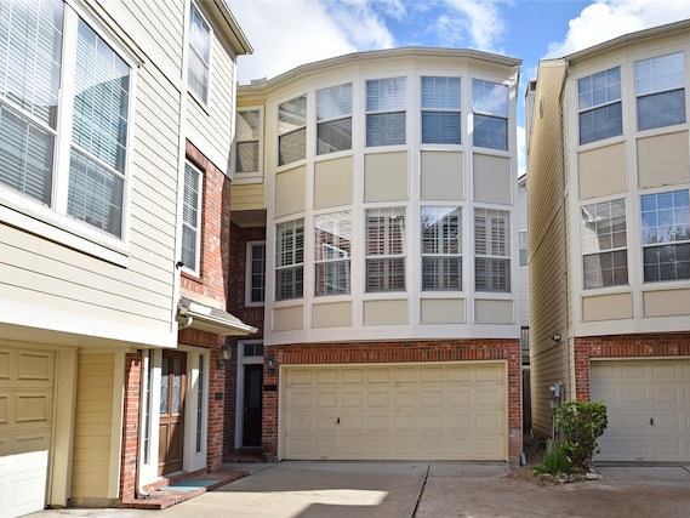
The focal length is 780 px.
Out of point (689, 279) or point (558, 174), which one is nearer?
point (689, 279)

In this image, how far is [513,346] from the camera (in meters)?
14.9

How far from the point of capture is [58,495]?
965 cm

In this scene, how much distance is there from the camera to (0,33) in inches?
254

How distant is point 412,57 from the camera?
15.5 meters

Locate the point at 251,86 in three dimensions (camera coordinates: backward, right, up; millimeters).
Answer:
(-16923, -2041, 3763)

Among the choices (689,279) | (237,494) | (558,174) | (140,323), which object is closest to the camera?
(140,323)

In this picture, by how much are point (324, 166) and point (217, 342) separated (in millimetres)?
4501

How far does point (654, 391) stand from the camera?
14.4m

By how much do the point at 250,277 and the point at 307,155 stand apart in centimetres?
320

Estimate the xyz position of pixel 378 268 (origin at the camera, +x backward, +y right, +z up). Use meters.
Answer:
(-15.18, 0.66, -0.19)

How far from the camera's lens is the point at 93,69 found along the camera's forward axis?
26.5 feet

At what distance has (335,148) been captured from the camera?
15.9m

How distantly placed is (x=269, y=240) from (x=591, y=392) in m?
7.07

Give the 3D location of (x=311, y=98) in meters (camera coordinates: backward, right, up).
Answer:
(-16.20, -0.71, 3.35)

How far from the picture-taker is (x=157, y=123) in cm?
991

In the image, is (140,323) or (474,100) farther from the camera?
(474,100)

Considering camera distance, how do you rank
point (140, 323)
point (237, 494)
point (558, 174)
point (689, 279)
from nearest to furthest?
point (140, 323)
point (237, 494)
point (689, 279)
point (558, 174)

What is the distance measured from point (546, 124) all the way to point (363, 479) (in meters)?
9.91

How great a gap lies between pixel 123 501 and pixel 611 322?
29.8 ft

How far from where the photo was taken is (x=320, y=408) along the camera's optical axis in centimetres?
1585

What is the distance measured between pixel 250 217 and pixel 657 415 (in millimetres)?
9160

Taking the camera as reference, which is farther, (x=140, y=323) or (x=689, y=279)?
(x=689, y=279)
